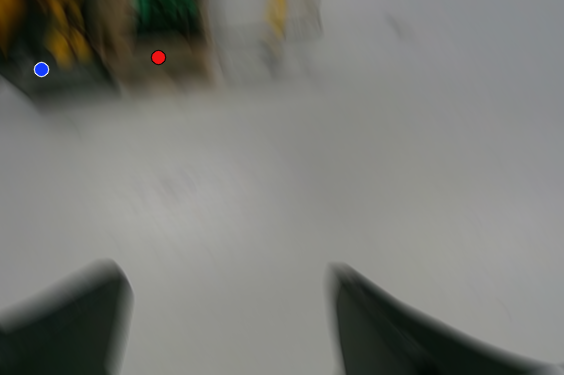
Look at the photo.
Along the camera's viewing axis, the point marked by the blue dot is 35.0 cm out.
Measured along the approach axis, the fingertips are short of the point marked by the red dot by 24.5 cm.
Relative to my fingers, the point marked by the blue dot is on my left.
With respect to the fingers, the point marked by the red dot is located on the left.
